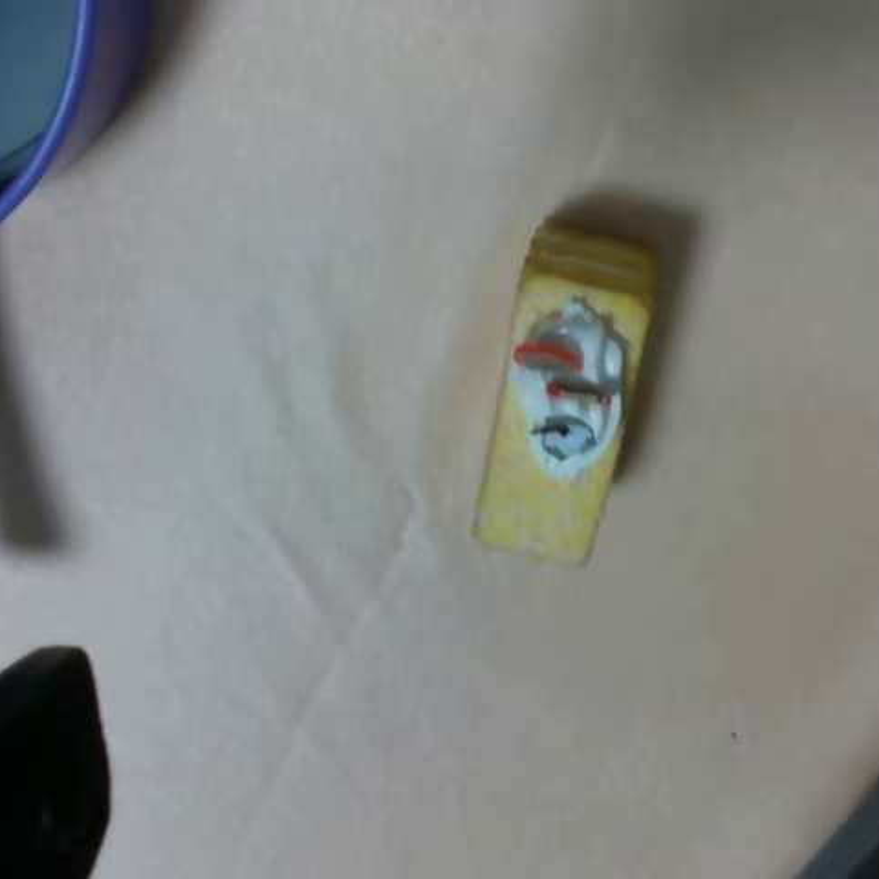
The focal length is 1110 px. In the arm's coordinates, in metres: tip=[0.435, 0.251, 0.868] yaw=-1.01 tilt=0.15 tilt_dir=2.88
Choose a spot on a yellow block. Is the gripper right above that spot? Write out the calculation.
Yellow block: pixel (535, 513)
Where the gripper would land: (575, 360)
Error right in the image ≈ -0.009 m
Error up in the image ≈ -0.038 m
Image right, in the arm's axes = (cos(yaw), sin(yaw)) = (cos(-1.01), sin(-1.01)) = (0.532, -0.847)
Image up, in the arm's axes = (-sin(yaw), cos(yaw)) = (0.847, 0.532)
Move = error right × image right + error up × image up = -0.009 × (0.532, -0.847) + (-0.038) × (0.847, 0.532) = (-0.037, -0.013) m
New position = tip + move = (0.435, 0.251) + (-0.037, -0.013) = (0.398, 0.238) m
Distance to move = √((-0.037)² + (-0.013)²) = 0.039 m
Lined up (within 0.02 m)? 0.039 ≥ 0.02, so no
